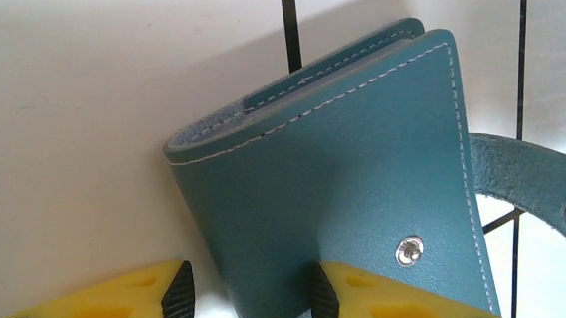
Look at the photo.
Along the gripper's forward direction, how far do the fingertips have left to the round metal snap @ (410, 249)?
1.0 centimetres.
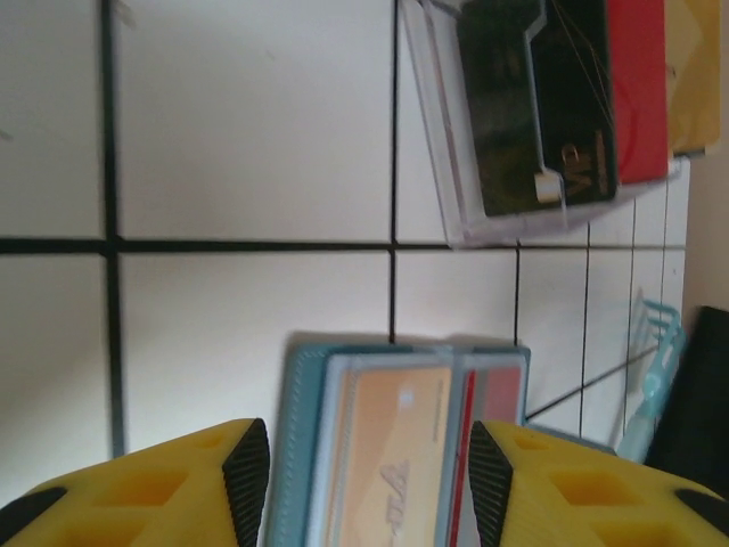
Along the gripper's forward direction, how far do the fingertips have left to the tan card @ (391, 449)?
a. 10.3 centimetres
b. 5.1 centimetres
b. 5.1 centimetres
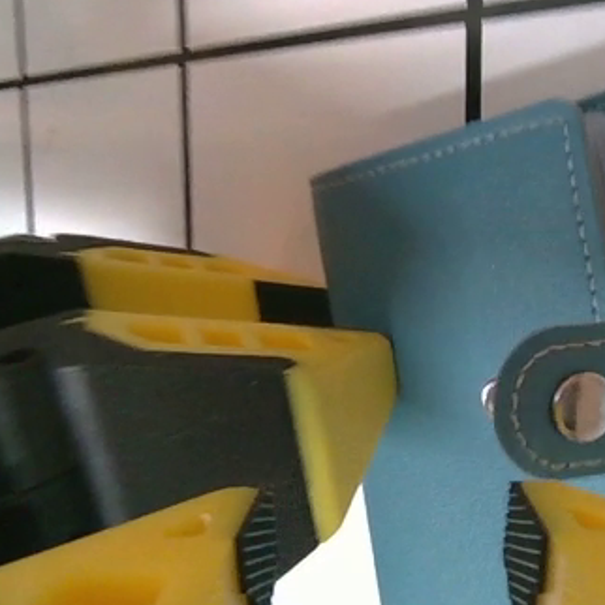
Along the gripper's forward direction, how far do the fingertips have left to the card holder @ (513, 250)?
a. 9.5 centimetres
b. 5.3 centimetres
b. 5.3 centimetres
